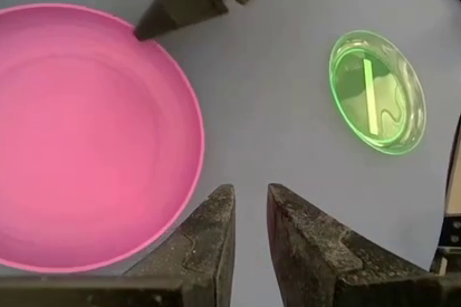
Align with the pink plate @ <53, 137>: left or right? left
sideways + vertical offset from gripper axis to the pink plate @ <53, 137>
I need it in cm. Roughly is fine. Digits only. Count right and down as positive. -13, 3
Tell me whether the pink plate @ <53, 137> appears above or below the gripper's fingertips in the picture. above
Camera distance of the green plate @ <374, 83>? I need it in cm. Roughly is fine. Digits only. 43
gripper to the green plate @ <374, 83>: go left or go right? right
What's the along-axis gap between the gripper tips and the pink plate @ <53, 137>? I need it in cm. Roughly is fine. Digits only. 14
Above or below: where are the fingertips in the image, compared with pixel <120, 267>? above
